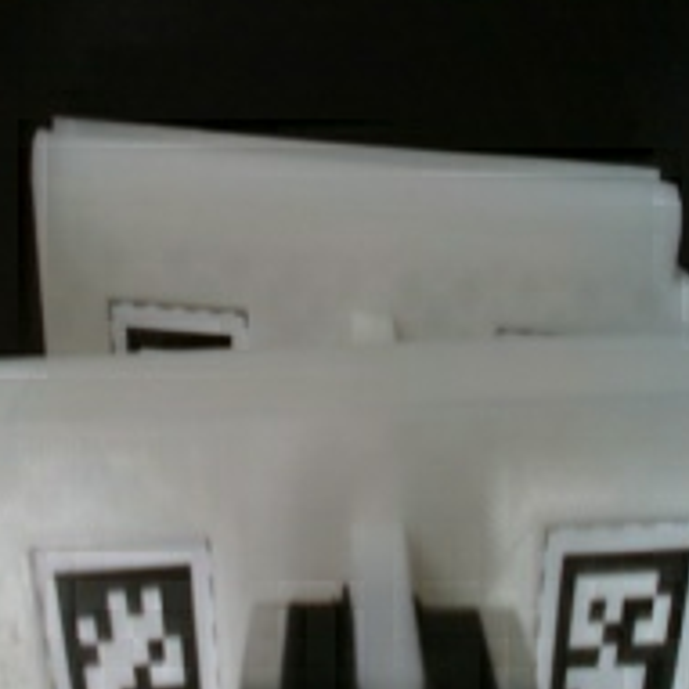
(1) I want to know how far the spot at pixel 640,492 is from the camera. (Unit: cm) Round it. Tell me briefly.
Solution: Close to 8 cm.
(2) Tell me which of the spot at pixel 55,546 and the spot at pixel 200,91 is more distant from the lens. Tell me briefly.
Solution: the spot at pixel 200,91
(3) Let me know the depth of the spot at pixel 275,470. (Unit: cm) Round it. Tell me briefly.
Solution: Somewhere near 7 cm.
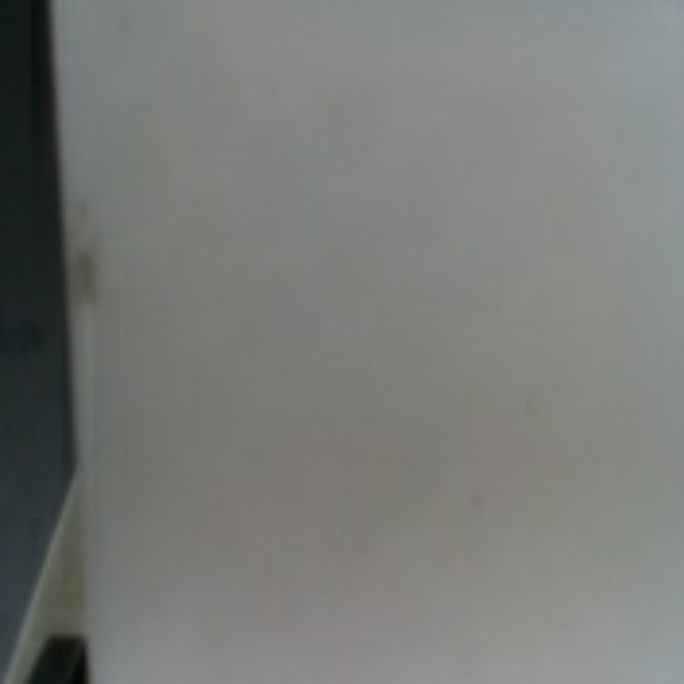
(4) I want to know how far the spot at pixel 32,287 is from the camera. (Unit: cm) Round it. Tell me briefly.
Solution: Close to 22 cm.
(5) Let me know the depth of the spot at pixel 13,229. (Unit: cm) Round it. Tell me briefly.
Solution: Somewhere near 22 cm.
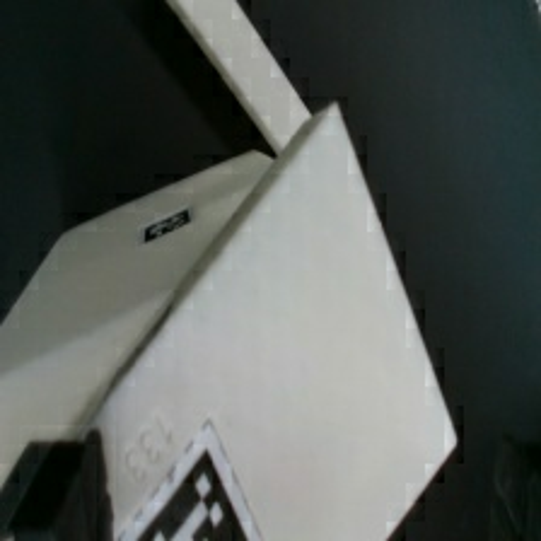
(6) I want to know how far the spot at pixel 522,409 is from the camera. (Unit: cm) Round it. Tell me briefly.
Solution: Close to 36 cm.
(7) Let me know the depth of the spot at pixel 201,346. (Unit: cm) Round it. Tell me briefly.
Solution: Somewhere near 9 cm.
